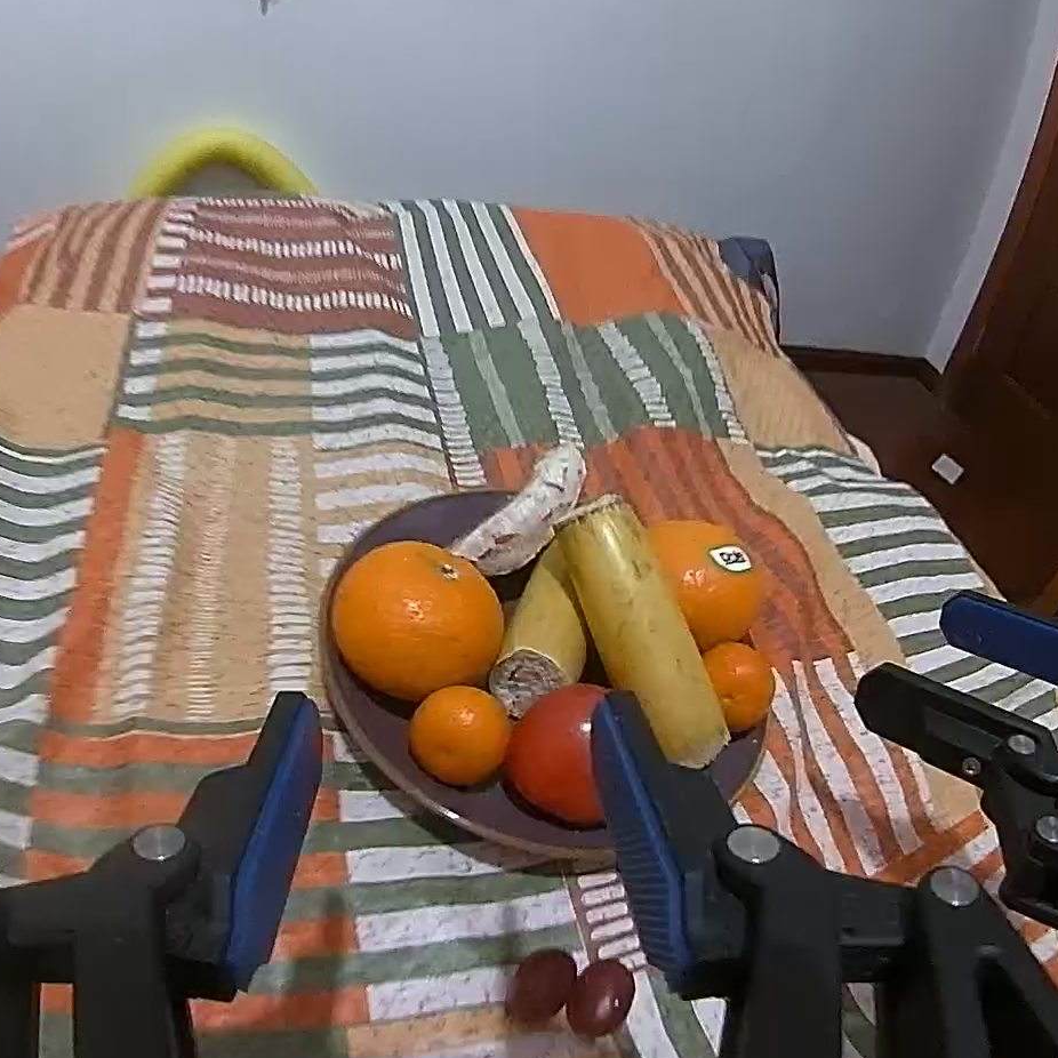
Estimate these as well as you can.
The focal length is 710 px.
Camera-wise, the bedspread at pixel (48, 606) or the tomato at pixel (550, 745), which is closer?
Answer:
the tomato
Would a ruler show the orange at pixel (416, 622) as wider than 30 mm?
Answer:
yes
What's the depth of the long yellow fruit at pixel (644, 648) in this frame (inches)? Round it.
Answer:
around 10 in
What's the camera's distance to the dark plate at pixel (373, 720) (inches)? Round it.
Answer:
around 9 in
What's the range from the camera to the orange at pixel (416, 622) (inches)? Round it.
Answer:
around 9 in
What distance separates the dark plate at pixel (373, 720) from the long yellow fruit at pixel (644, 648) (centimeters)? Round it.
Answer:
around 10 cm
